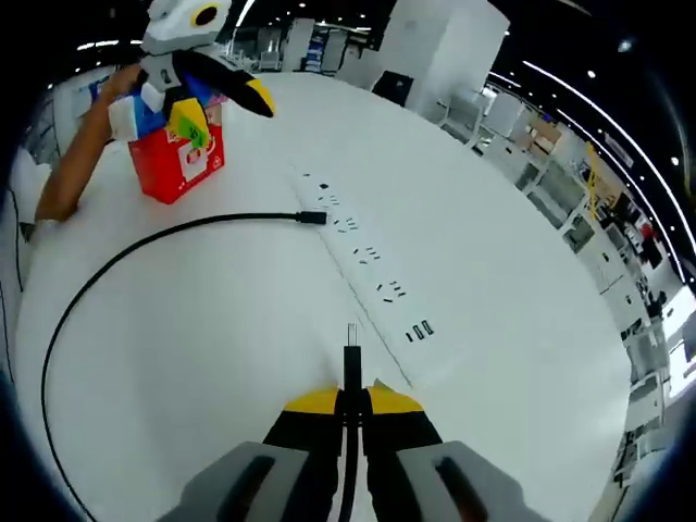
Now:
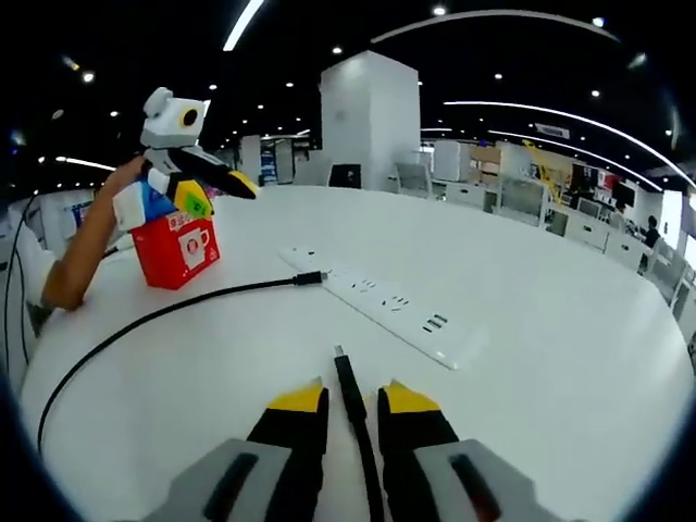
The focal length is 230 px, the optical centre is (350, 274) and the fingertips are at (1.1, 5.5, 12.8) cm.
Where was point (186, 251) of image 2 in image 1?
[185, 162]
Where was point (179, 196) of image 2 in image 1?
[174, 119]
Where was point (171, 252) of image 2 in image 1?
[168, 165]
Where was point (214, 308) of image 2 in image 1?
[207, 239]
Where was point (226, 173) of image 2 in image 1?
[244, 82]
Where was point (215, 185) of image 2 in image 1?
[229, 93]
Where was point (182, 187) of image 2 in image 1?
[176, 109]
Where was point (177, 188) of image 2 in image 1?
[172, 109]
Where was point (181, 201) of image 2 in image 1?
[175, 124]
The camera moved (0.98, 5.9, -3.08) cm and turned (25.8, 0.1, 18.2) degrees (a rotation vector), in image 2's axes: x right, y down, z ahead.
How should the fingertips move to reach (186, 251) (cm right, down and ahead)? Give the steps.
Match in image 1: (185, 162)
Lens distortion: too large to triangulate
Depth ~ 24.5 cm
Right of the camera ~ -21.5 cm
Down from the camera ~ -3.0 cm
From the fingertips = (right, down, depth) - fingertips = (-21.5, -3.0, 24.5) - (1.1, 5.5, 12.8) = (-22.6, -8.5, 11.7) cm
Between the fingers? no
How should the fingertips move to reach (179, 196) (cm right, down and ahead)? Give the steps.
Match in image 1: (174, 119)
Lens distortion: too large to triangulate
Depth ~ 16.3 cm
Right of the camera ~ -16.0 cm
Down from the camera ~ -7.3 cm
From the fingertips = (right, down, depth) - fingertips = (-16.0, -7.3, 16.3) - (1.1, 5.5, 12.8) = (-17.1, -12.8, 3.5) cm
Between the fingers? no
